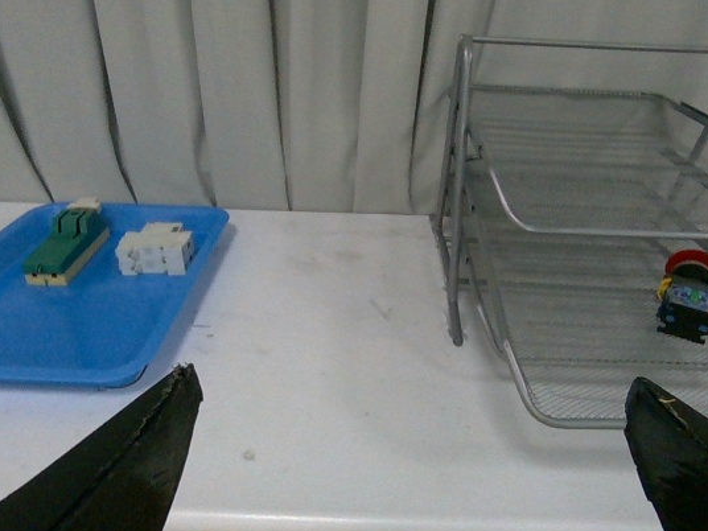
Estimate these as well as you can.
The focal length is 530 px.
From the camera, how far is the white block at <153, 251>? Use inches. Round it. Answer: Roughly 24 inches
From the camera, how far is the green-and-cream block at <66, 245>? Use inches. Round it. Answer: Roughly 24 inches
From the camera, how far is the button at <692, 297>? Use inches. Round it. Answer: Roughly 15 inches
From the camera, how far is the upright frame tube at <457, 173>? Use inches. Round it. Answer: Roughly 20 inches
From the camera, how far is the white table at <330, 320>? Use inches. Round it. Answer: Roughly 21 inches
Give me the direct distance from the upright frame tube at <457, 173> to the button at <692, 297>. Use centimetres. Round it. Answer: Roughly 22 centimetres
